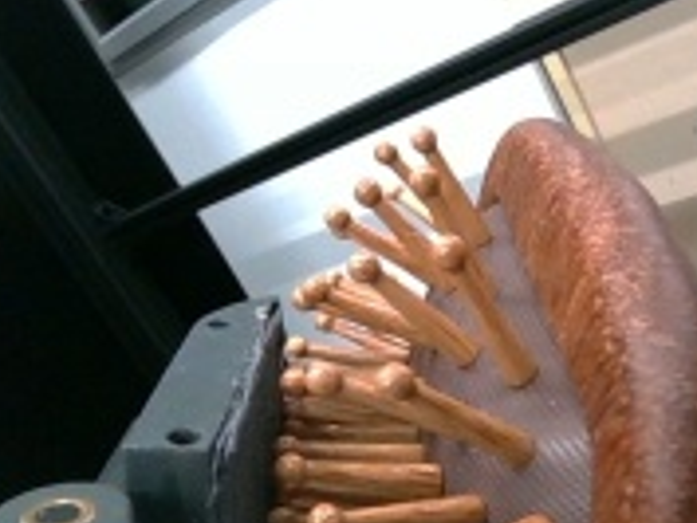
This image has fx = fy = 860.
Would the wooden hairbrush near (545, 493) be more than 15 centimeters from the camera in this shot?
no

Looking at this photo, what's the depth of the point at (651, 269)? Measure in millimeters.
It's roughly 81 millimeters from the lens.

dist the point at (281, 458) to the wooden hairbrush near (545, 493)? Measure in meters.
roughly 0.03 meters

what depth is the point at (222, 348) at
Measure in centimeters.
The camera is 10 centimeters from the point at (222, 348).

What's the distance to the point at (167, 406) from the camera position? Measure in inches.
I'd estimate 3 inches.

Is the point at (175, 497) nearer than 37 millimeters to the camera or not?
no

